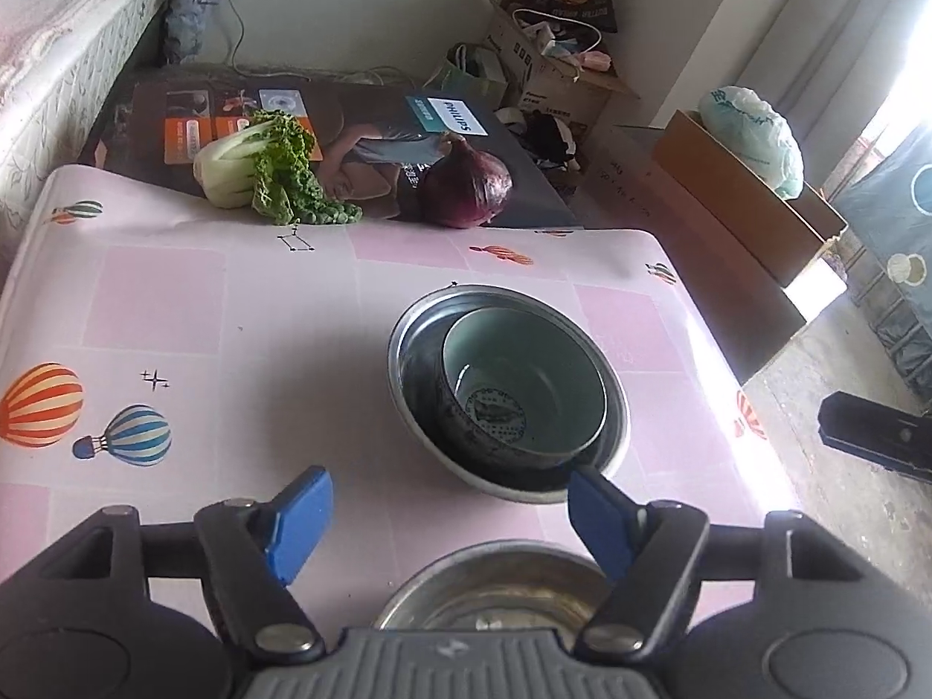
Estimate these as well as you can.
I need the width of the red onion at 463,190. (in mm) 88mm
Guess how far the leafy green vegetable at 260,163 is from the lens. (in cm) 46.1cm
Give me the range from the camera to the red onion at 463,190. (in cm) 55.0cm
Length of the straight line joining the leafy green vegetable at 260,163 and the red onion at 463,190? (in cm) 20.5cm
